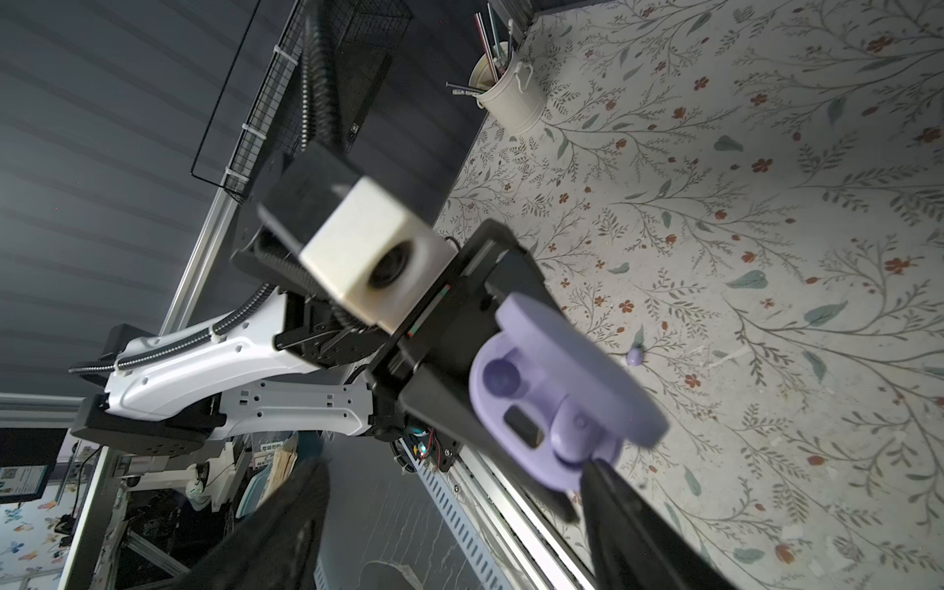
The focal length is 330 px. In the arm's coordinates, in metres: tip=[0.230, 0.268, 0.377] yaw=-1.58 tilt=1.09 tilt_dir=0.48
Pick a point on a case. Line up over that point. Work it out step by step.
Case: pixel (541, 408)
Going straight down, the gripper lands at: (521, 474)
Error right in the picture ≈ 0.010 m
Error up in the picture ≈ 0.020 m
Picture right, in the arm's axes = (cos(yaw), sin(yaw)) = (cos(-1.58), sin(-1.58)) = (-0.009, -1.000)
Picture up, in the arm's axes = (-sin(yaw), cos(yaw)) = (1.000, -0.009)
Move = error right × picture right + error up × picture up = 0.010 × (-0.009, -1.000) + 0.020 × (1.000, -0.009) = (0.020, -0.010) m
Target = tip + move = (0.230, 0.268) + (0.020, -0.010) = (0.250, 0.258) m
Distance to move = √(0.020² + (-0.010)²) = 0.022 m
Lined up before moving (within 0.02 m)? 0.022 ≥ 0.02, so no
